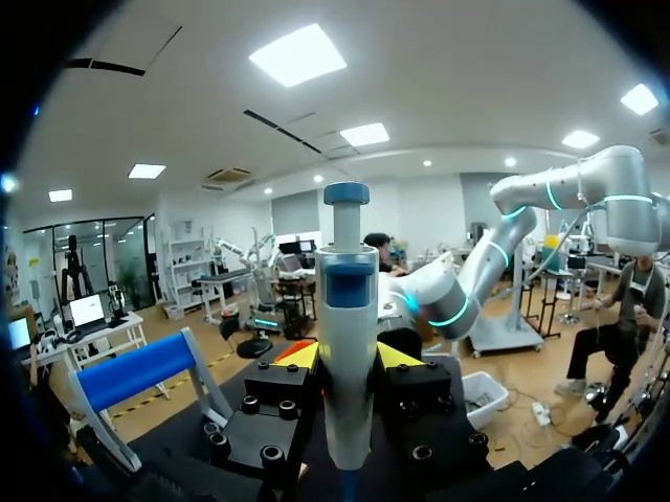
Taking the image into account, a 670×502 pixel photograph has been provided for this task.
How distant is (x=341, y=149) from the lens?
328.3 centimetres

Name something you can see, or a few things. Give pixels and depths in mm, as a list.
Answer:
- pipette [348, 345]: 80 mm

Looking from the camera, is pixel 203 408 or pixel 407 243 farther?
pixel 407 243

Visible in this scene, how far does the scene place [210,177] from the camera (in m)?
3.469

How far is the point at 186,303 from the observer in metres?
3.616

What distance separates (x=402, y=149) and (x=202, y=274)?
4796 mm

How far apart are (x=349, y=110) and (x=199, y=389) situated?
8.895 feet

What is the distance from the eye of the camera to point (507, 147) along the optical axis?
2.680 meters

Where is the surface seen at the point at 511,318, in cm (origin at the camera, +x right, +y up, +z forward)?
(175.3, -60.1, 182.5)

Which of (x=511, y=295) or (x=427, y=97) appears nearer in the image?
(x=427, y=97)

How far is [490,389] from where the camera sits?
987 mm

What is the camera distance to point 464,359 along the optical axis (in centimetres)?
170.1

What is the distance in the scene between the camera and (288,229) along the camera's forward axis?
19.648 feet

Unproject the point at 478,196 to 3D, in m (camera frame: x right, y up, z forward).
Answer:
(3.193, 1.580, 4.492)

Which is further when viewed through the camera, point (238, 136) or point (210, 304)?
point (210, 304)

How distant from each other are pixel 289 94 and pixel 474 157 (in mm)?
3504

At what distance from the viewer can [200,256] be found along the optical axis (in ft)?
13.745

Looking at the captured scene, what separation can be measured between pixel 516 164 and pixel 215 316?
675.9 cm
